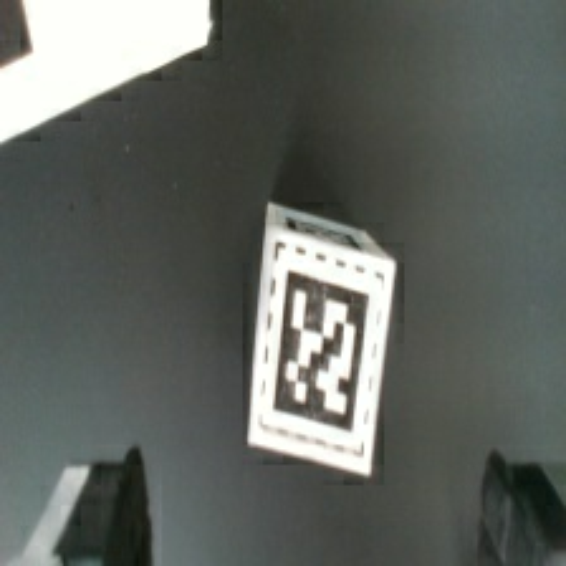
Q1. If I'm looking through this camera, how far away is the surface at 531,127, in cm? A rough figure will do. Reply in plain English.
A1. In camera coordinates, the surface at 531,127 has a depth of 12 cm.

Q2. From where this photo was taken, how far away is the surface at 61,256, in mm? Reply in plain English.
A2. The surface at 61,256 lies at roughly 121 mm from the camera.

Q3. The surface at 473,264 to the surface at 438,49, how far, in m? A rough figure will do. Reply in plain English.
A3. The real-world distance between the surface at 473,264 and the surface at 438,49 is approximately 0.04 m.

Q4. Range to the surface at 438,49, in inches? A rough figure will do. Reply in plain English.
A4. The camera is separated from the surface at 438,49 by 5 in.

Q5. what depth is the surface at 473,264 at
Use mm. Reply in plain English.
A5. From the viewpoint of this photo, the surface at 473,264 is 126 mm away.

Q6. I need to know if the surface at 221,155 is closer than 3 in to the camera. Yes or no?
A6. no

